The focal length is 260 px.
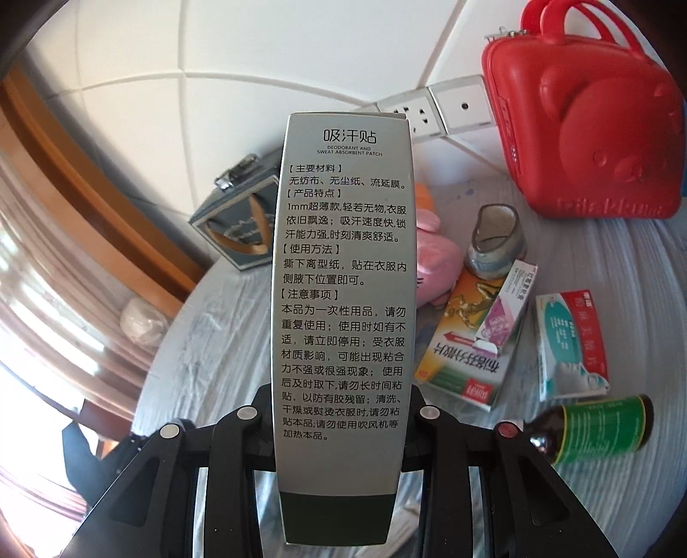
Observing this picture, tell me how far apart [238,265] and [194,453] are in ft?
1.81

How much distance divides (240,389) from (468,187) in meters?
0.49

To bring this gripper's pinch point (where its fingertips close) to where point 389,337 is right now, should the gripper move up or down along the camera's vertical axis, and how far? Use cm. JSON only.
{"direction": "up", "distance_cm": 2.4}

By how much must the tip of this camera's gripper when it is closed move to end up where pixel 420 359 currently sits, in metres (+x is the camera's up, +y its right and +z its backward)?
(-0.034, 0.086, -0.137)

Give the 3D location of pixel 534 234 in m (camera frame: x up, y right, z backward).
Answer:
(0.074, 0.251, -0.265)

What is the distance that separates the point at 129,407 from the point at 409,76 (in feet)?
6.14

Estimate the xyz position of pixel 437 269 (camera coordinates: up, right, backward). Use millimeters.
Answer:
(23, 100, -253)

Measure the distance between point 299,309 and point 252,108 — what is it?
46.0cm

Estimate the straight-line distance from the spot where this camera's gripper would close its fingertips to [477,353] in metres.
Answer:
0.16

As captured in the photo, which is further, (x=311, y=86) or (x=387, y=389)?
(x=311, y=86)

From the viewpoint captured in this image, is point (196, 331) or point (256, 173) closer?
point (256, 173)

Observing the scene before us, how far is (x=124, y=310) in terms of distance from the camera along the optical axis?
114.9 cm

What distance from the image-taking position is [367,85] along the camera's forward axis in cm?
30.0

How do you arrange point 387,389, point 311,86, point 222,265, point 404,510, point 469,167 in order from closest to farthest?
point 387,389 → point 404,510 → point 311,86 → point 469,167 → point 222,265

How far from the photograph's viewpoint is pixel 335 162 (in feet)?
0.23

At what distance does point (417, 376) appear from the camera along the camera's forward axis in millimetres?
240

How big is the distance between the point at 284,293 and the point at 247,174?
400 mm

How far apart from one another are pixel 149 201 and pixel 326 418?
0.86 meters

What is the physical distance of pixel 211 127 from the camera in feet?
1.32

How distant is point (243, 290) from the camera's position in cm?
54.0

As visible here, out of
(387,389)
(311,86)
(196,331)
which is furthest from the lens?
(196,331)

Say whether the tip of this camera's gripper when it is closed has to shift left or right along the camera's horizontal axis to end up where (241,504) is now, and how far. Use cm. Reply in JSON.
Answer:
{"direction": "left", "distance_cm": 2.4}

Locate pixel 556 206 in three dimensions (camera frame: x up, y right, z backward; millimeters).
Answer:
(104, 262, -225)

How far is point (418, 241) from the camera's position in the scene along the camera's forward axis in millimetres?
272

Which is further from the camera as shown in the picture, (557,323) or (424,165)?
(424,165)

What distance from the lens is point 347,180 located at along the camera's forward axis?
0.229 feet

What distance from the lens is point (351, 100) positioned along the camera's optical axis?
327 millimetres
